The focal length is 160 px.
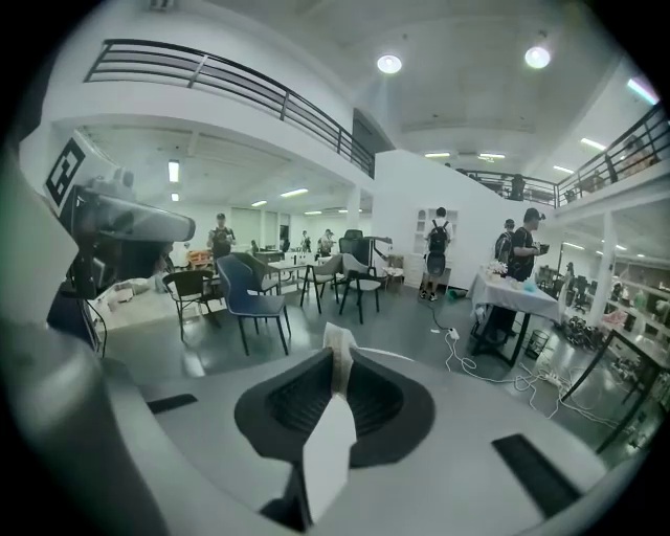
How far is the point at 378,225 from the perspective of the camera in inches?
183.99

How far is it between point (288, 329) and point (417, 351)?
1.40 m

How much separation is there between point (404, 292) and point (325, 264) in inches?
85.04

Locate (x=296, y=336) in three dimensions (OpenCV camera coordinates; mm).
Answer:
(-467, 736, 1591)

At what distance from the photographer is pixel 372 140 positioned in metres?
5.97

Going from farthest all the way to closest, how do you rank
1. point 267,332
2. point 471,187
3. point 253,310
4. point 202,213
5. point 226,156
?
point 202,213 → point 471,187 → point 226,156 → point 267,332 → point 253,310

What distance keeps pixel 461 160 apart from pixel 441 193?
5708mm

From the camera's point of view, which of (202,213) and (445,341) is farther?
(202,213)

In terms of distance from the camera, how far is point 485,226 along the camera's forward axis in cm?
303.4

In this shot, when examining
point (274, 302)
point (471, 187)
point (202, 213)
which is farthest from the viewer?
point (202, 213)

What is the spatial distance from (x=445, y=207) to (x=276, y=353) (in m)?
4.57

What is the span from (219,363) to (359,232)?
2.72 m

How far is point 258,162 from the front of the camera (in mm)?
3012

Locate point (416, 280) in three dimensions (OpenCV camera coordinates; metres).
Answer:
(1.911, 0.303, 3.771)

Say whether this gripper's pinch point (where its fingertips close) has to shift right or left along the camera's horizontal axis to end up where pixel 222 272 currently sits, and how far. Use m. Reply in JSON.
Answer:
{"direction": "left", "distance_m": 0.867}

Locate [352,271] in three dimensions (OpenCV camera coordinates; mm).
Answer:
(147, 45, 1939)

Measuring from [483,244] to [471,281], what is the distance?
0.97m

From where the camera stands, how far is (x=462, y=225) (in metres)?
3.32

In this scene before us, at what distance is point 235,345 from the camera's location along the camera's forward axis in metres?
1.29

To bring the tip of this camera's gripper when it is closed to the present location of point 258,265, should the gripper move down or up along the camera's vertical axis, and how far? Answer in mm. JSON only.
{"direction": "up", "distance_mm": 80}

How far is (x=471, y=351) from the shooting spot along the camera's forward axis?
1.38 meters

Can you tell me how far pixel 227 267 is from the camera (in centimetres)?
116.2

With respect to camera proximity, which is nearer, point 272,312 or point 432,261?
point 272,312

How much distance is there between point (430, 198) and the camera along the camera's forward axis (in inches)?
144.10

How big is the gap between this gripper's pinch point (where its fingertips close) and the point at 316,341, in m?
1.61

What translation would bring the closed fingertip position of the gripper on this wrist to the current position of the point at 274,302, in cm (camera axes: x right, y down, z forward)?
(-59.1, 25.8, 126.3)

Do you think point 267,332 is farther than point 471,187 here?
No
